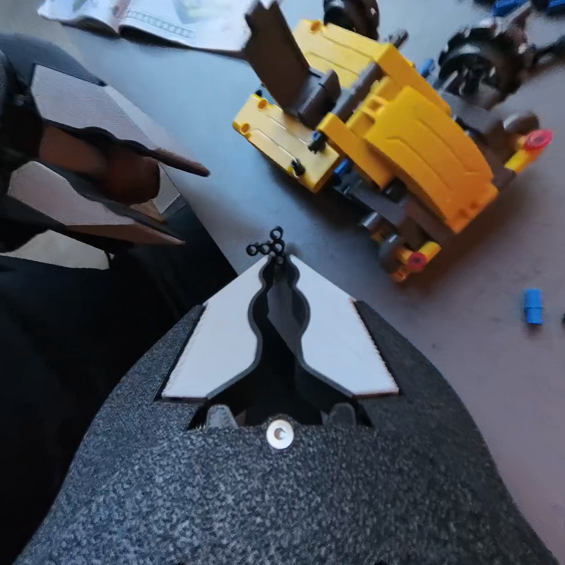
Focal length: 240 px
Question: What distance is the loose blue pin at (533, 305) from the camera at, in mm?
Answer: 107 mm

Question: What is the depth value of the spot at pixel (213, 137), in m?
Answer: 0.191 m

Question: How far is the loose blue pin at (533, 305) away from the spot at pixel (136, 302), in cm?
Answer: 30.9 cm

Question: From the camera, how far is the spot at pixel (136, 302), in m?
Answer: 0.256 m

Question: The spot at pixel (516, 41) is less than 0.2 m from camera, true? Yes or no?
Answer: Yes

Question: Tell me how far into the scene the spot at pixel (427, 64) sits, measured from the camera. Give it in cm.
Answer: 9.5 cm

